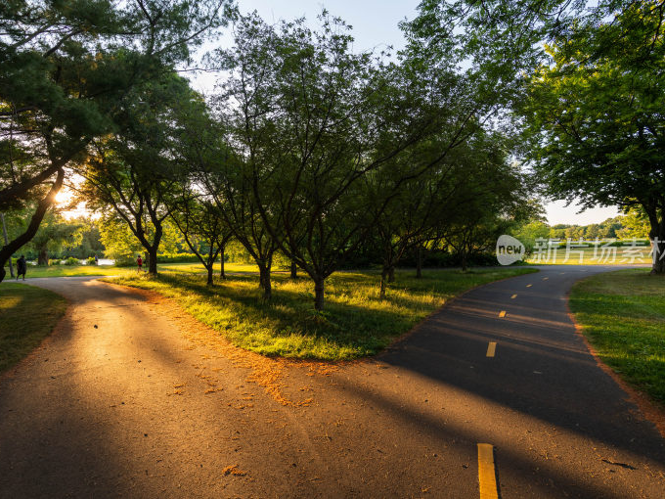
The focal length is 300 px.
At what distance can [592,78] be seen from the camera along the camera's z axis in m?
16.2

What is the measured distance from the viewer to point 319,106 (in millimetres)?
7654

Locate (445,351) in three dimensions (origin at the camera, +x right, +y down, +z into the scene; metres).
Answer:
(2.41, 2.19, 6.54)

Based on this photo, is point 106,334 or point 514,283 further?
point 514,283

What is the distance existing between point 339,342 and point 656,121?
76.9 feet

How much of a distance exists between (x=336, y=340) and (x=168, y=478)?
4.64 meters

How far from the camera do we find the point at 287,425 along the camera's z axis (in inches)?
146

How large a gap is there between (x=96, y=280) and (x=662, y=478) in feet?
89.6

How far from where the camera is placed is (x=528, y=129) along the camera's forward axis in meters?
12.7

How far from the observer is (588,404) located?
4.33m

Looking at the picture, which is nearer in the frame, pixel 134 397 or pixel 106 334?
pixel 134 397

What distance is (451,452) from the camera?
3.21 meters

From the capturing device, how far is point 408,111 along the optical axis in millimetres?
8112

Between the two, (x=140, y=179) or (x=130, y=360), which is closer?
(x=130, y=360)

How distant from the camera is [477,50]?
727cm

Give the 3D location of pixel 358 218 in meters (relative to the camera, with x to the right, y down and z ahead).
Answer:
(1.02, -1.25, 12.20)

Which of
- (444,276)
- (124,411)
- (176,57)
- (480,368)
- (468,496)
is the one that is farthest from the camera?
(444,276)

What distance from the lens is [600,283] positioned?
1890cm

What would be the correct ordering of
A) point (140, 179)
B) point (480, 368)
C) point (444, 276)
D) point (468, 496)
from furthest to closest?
point (444, 276) > point (140, 179) > point (480, 368) > point (468, 496)

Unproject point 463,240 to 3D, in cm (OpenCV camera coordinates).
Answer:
(1284, -93, 3015)

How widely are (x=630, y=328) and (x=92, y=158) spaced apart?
69.9ft

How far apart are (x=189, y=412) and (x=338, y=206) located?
8.53m

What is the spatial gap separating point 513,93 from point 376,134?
12.2 ft
